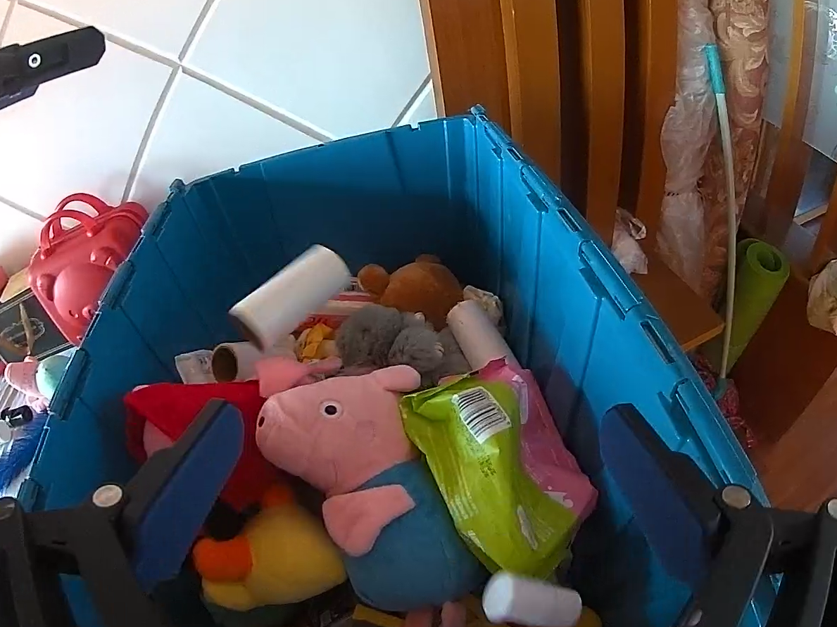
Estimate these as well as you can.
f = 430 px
If the white paper roll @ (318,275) is tapped gently on its left side as the camera sees it, so it shifts a bit, are the white bottle @ (514,599) and the white paper roll further apart or closer together afterwards?
=> Closer together.
If the photo were flipped upside down, which of the pink pig plush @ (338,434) or the white bottle @ (514,599) would end up nearer the bottom edge?
=> The pink pig plush.
If the camera's near clipping plane were pushed steadily outward, which of the white paper roll or the white bottle @ (514,599) would get clipped first?
=> The white bottle.
To swap the pink pig plush and the white bottle @ (514,599), which way should someone at the camera slide the pink pig plush, right or left?
=> Right.
Interpolating halfway from the white paper roll toward the green packet @ (462,424), is the new point to the left or right of where you started?
=> Right.
Sorting items by how far they are from the camera, closest first, does the white bottle @ (514,599) come after the white paper roll?
=> No.
